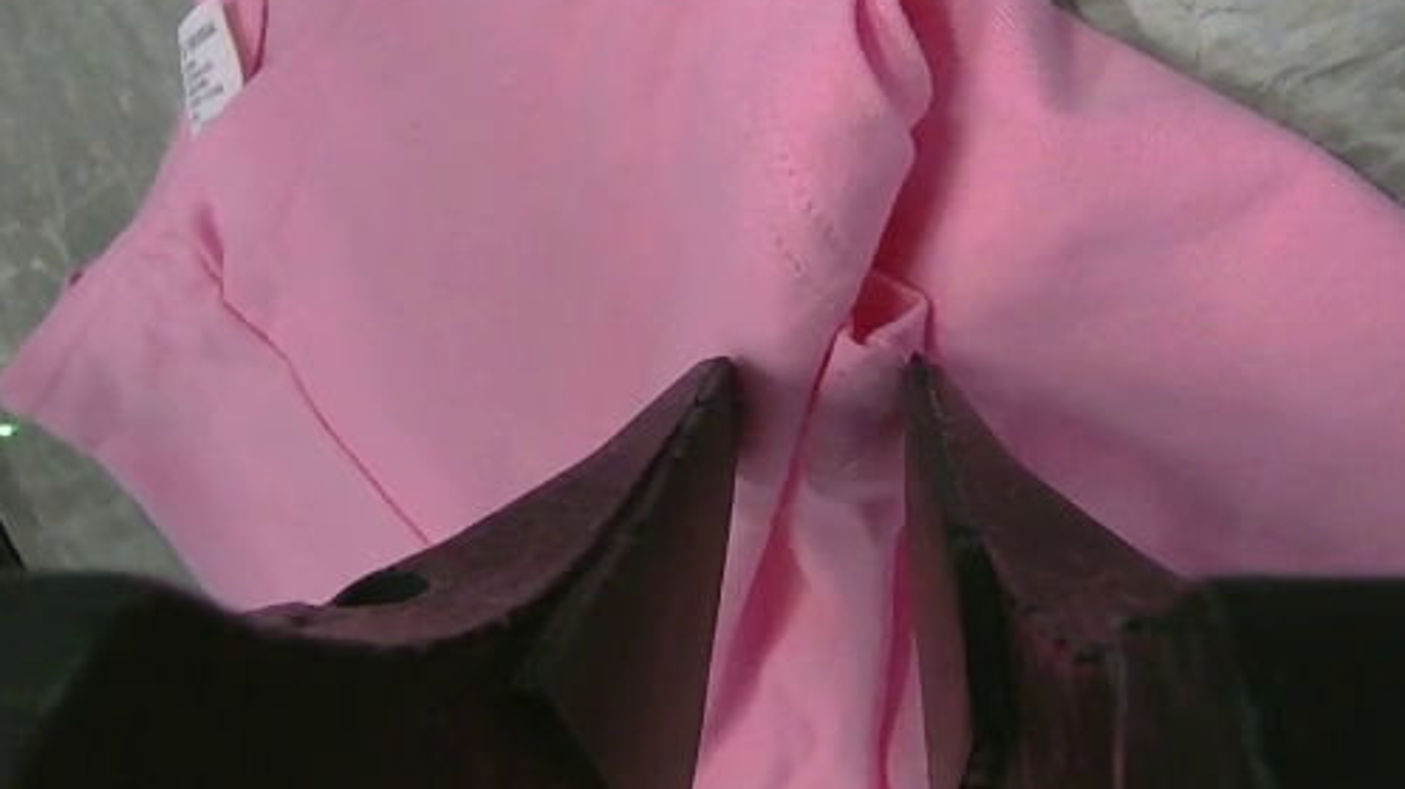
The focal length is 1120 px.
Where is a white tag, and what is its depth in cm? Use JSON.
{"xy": [207, 49], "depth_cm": 23.4}
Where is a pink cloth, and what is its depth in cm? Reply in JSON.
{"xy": [643, 83], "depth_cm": 16.8}
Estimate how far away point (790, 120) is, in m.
0.143
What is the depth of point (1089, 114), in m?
0.135
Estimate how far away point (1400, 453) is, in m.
0.127
